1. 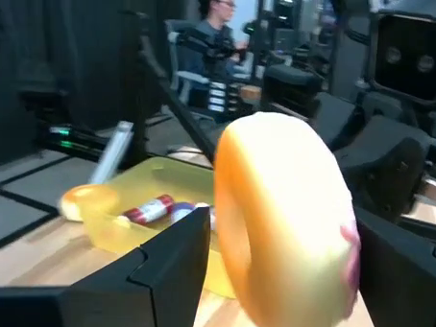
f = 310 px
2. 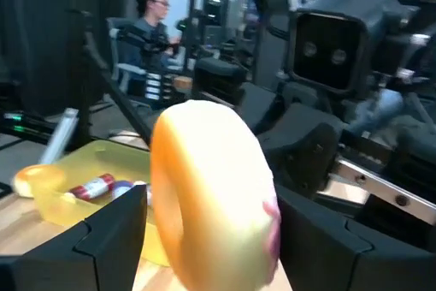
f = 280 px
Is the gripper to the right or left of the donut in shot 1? Right
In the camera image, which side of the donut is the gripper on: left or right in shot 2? Right
